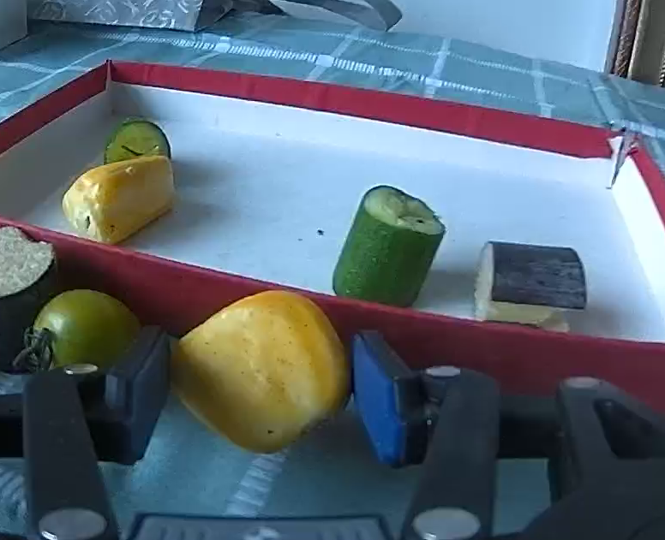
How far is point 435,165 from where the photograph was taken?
34.8 centimetres

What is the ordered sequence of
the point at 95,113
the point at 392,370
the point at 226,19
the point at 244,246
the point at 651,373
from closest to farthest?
the point at 392,370 < the point at 651,373 < the point at 244,246 < the point at 95,113 < the point at 226,19

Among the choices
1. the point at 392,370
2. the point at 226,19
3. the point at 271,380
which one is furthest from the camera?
the point at 226,19

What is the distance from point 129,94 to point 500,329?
277 mm

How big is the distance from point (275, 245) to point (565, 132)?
18.6cm

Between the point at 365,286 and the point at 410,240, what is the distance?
0.02 meters

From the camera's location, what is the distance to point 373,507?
169 millimetres

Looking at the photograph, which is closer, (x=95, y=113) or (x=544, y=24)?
(x=95, y=113)

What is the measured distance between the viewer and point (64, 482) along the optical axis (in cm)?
6.4

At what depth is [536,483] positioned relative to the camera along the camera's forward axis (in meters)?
0.17

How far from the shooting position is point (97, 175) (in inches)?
9.47

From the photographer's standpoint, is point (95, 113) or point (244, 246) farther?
point (95, 113)

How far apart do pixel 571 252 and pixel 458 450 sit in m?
0.16

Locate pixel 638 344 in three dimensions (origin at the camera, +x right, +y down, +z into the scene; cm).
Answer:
(9.6, 2.6, 18.5)

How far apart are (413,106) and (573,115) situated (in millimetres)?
185

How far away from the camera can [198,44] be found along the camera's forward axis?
0.52 m

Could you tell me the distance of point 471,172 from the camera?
1.130ft

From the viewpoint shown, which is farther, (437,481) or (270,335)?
(270,335)

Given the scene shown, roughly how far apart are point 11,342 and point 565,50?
74.7cm

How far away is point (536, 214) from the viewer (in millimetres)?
316

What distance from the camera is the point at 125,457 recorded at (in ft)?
0.31

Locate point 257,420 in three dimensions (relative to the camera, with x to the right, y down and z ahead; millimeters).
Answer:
(-16, 34, 140)

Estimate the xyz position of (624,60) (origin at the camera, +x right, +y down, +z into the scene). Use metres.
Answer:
(0.340, -0.227, 0.650)
